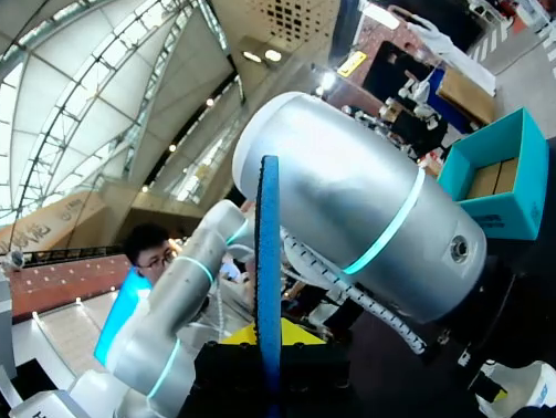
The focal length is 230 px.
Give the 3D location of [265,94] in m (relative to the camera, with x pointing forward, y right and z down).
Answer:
(6.107, -0.328, -3.294)

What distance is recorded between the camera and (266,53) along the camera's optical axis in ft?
18.497

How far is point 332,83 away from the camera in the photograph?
18.191ft

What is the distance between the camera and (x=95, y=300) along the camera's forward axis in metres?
2.319

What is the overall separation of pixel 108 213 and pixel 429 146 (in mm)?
6309

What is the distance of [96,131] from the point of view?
3.613 metres

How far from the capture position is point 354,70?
5.068 m

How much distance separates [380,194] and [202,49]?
6.358 meters

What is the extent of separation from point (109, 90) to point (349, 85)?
5636 millimetres

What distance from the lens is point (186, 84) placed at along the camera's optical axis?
16.108ft

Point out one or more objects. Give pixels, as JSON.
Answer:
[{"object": "insole", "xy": [269, 283]}]

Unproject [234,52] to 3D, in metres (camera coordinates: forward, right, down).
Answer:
(5.486, -1.177, -4.510)

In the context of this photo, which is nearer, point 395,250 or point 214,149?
point 395,250

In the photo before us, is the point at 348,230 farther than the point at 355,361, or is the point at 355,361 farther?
the point at 355,361

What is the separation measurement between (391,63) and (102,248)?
8.301m

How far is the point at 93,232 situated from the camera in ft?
13.149

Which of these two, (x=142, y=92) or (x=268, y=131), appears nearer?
(x=268, y=131)

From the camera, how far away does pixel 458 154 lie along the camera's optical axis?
620 mm
